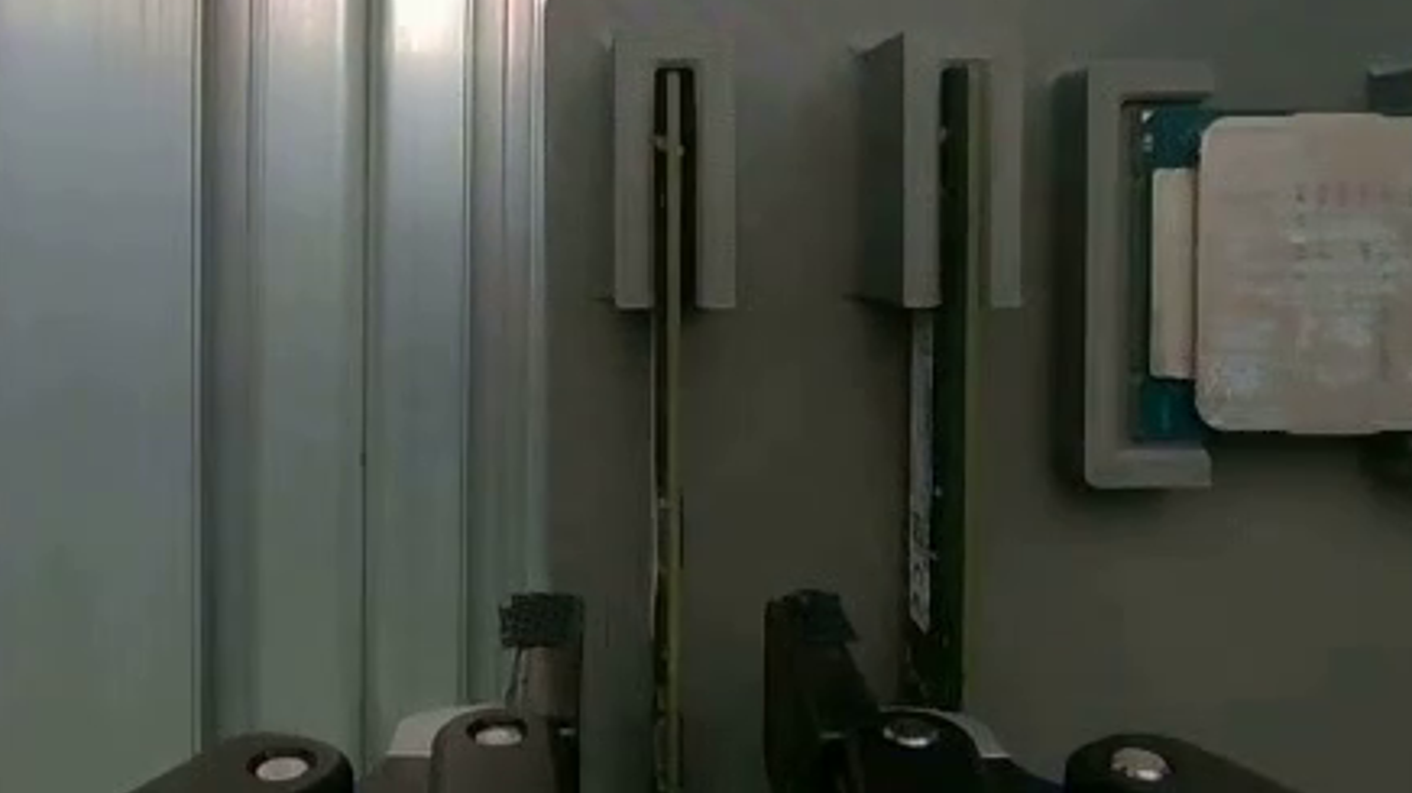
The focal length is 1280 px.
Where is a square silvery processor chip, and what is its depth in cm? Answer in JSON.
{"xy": [1335, 276], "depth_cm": 17.1}
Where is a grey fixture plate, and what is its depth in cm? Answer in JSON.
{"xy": [801, 529], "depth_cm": 18.2}
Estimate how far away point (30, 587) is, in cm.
18.8
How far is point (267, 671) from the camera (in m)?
0.190
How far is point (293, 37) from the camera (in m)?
0.188
